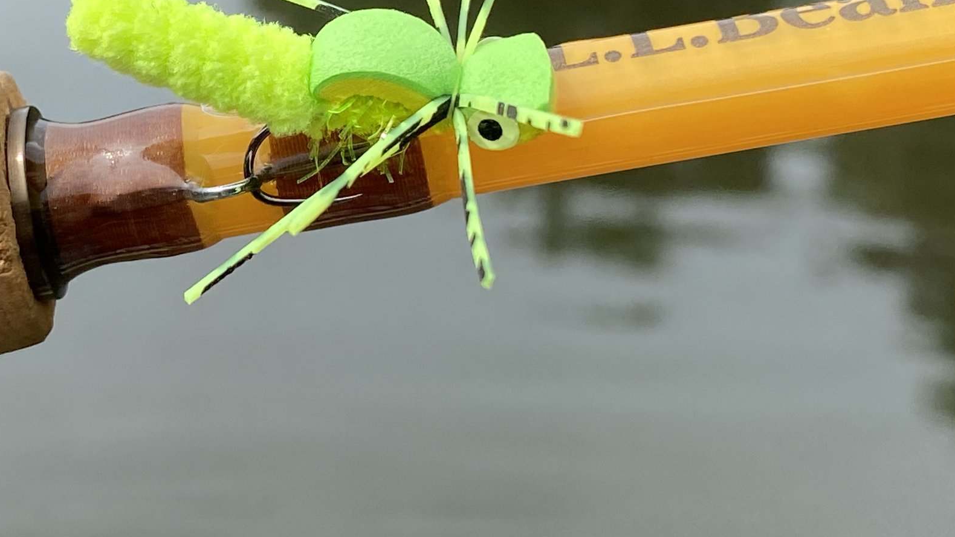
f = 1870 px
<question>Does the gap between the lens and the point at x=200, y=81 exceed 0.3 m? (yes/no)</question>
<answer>No</answer>
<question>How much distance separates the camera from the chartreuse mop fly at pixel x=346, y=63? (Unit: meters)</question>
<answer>0.127 m</answer>
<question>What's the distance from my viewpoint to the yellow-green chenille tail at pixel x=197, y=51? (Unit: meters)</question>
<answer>0.128 m</answer>
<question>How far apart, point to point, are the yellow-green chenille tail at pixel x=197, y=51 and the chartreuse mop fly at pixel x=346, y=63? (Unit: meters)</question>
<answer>0.010 m</answer>
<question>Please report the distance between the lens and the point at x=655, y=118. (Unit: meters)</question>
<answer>0.132 m</answer>
